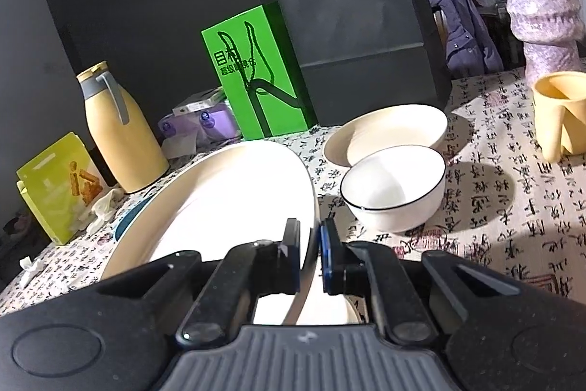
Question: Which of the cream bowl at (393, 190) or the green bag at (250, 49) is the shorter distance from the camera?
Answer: It's the cream bowl.

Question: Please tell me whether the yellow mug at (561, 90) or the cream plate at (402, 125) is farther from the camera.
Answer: The more distant is the cream plate.

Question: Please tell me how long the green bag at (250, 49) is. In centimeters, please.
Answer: 27.0 cm or so.

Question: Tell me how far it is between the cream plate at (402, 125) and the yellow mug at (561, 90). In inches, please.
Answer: About 10.8 in apart.

